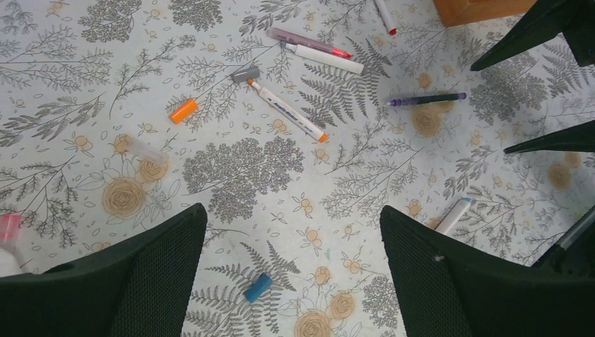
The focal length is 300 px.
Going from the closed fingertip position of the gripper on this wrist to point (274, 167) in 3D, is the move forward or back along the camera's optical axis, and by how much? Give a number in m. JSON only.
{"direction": "forward", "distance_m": 0.189}

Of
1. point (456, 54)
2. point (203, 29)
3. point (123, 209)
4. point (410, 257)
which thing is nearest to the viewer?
point (410, 257)

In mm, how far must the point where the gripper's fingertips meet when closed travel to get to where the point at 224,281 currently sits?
197

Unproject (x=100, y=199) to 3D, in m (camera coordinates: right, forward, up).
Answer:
(-0.196, 0.295, -0.027)

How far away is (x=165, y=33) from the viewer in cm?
33.8

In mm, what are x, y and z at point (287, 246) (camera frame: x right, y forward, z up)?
(-13, 327, -80)

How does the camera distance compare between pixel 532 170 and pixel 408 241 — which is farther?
pixel 532 170

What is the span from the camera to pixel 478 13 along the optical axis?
415 mm

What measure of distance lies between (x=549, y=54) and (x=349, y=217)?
1.383 feet

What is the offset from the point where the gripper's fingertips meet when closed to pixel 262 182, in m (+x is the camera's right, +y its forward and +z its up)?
(-0.038, 0.183, 0.006)

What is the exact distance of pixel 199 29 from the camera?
0.35 metres

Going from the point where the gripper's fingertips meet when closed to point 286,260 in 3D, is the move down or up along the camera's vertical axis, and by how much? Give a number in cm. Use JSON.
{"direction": "down", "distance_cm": 7.6}

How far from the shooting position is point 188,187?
31.5cm

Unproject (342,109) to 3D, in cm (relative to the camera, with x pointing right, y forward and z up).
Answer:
(5.4, 37.0, 7.6)

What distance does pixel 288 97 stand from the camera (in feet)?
1.17

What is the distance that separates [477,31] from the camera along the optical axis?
1.444 feet

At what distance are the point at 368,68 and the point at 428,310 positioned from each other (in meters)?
0.35

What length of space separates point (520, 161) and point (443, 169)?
12.8cm

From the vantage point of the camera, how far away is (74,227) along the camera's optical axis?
0.938ft

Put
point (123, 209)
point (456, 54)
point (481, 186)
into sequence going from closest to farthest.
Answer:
point (123, 209) < point (481, 186) < point (456, 54)

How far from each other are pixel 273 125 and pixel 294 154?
0.136 feet

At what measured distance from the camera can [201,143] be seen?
1.069 feet

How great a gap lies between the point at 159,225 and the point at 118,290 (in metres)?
0.04

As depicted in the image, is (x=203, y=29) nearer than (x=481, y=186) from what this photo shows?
Yes

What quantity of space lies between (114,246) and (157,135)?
252 millimetres

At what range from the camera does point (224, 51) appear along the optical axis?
0.35 meters
